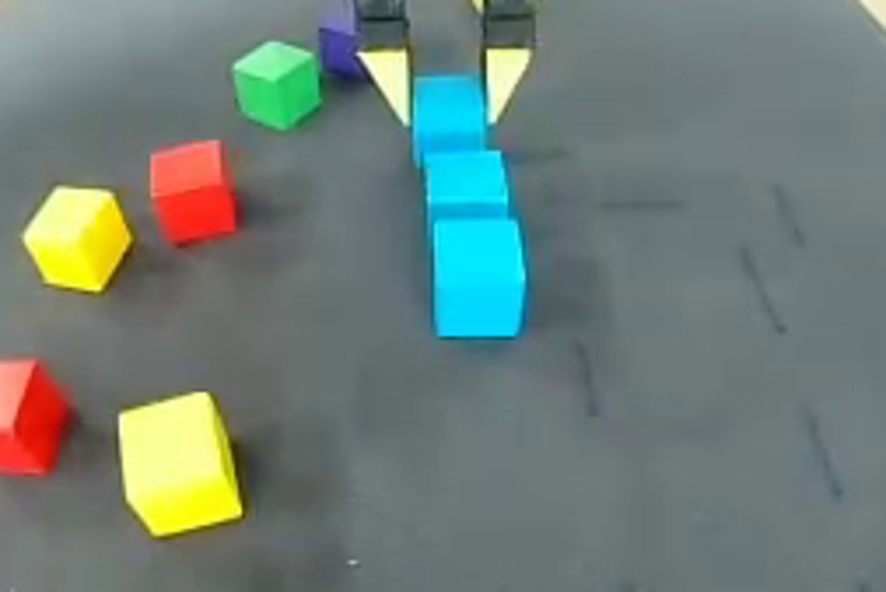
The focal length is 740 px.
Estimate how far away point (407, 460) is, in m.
0.24
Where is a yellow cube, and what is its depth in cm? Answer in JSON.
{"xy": [180, 481], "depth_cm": 20.8}
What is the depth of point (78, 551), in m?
0.23
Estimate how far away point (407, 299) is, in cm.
27.9
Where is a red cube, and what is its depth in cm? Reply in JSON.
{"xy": [8, 408], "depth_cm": 22.8}
